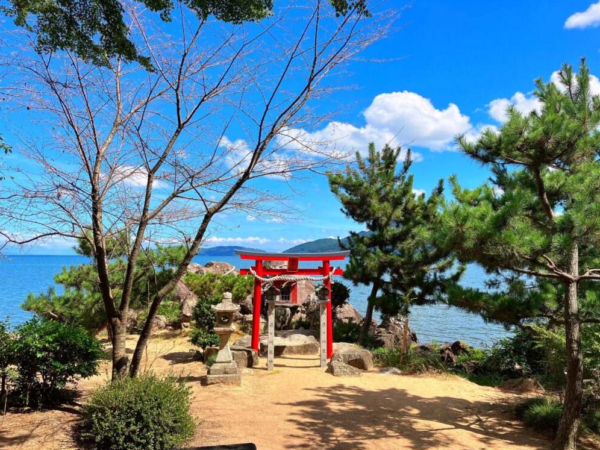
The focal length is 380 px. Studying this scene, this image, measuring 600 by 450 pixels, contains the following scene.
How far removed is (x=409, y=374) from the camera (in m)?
7.85

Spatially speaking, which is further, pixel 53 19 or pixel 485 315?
pixel 485 315

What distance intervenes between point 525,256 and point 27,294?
873cm

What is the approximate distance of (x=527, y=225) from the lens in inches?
154

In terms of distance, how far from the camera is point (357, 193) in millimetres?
11297

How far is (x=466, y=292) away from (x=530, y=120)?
2.11 meters

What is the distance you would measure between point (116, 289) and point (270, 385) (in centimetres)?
336

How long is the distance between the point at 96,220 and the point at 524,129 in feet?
15.8

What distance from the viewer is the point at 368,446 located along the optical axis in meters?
4.26

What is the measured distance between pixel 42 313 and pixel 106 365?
5.71 ft

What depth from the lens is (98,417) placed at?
148 inches

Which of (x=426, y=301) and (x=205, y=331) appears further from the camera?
(x=426, y=301)

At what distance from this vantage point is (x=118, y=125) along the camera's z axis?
449 cm

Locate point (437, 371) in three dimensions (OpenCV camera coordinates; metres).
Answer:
(2.86, 3.07, 7.86)

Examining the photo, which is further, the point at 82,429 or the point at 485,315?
the point at 485,315

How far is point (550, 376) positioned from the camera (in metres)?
6.04

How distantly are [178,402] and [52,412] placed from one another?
1775 mm

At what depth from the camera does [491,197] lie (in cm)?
447

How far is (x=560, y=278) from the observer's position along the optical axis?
14.1 ft

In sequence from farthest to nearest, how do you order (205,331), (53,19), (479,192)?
1. (205,331)
2. (479,192)
3. (53,19)

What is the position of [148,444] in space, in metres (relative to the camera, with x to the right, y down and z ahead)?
(-1.44, 2.08, 3.58)

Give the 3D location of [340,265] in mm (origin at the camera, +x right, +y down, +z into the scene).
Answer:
(1181, 1211, 11108)

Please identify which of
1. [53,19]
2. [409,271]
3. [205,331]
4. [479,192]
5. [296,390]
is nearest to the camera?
[53,19]
